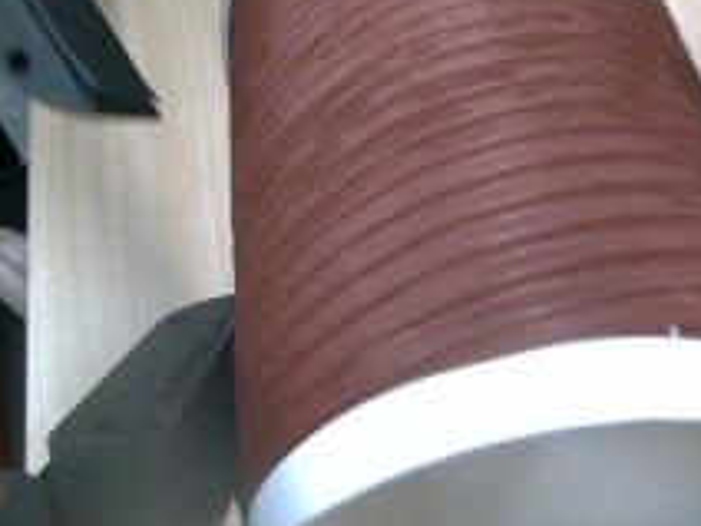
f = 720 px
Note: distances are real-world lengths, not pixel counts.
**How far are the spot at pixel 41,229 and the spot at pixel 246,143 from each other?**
153 mm

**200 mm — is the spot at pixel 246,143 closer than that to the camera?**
yes

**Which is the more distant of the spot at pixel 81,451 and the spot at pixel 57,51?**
the spot at pixel 57,51

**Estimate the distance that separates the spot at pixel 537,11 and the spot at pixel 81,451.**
60 mm

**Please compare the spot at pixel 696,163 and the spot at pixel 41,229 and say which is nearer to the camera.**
the spot at pixel 696,163

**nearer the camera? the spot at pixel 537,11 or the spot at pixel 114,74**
the spot at pixel 537,11

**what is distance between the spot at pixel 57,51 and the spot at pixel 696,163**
79 mm

